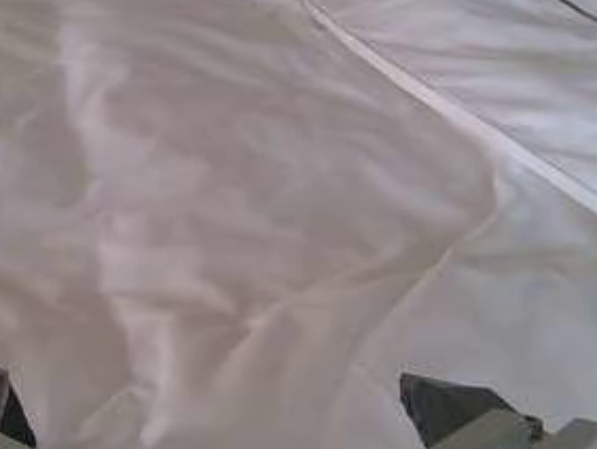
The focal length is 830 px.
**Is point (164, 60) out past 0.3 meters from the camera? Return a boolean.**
True

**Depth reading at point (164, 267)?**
Approx. 0.461 meters.

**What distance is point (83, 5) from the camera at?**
Approx. 1.009 meters.

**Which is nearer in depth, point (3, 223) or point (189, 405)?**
Point (189, 405).

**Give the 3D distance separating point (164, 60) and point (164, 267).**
Approx. 0.365 meters.

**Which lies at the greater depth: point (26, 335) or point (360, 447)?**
Point (26, 335).

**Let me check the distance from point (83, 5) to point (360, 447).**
Approx. 0.837 meters.

